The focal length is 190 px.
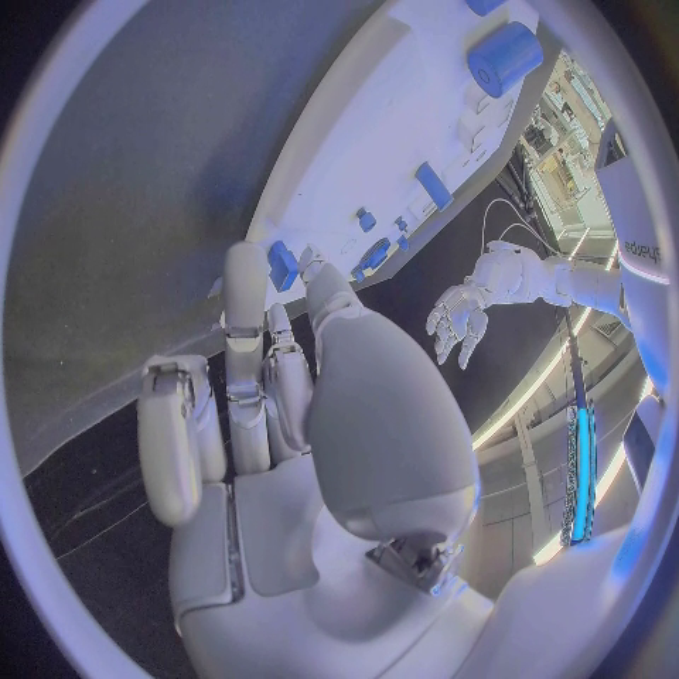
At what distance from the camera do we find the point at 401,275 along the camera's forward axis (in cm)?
83.6

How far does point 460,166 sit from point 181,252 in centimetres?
33.7

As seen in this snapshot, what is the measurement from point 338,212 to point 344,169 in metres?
0.035

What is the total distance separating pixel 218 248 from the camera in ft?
0.339

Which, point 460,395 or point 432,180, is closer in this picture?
point 432,180

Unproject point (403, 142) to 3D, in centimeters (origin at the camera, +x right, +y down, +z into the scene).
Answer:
(4.6, -10.4, 9.5)

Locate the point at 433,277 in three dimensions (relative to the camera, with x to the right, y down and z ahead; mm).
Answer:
(448, -222, 775)

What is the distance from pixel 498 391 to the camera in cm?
98.1

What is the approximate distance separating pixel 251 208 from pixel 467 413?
4.635ft

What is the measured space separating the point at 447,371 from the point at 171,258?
4.120ft

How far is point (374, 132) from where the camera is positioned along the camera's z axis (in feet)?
0.252

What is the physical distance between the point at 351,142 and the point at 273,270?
86 millimetres

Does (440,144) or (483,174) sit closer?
(440,144)

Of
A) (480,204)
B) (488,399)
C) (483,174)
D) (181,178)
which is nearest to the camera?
(181,178)

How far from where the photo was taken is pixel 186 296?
0.110 metres

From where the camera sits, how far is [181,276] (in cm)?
9.5

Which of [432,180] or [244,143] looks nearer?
[244,143]

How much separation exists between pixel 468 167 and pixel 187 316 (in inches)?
16.40

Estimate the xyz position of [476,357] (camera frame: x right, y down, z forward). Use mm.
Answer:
(871, 87, 979)

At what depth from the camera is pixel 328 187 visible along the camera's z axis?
97mm

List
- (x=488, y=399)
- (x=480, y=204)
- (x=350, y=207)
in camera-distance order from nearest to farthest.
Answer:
(x=350, y=207) < (x=480, y=204) < (x=488, y=399)

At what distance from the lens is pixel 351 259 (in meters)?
0.277

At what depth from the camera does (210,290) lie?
5.00 inches
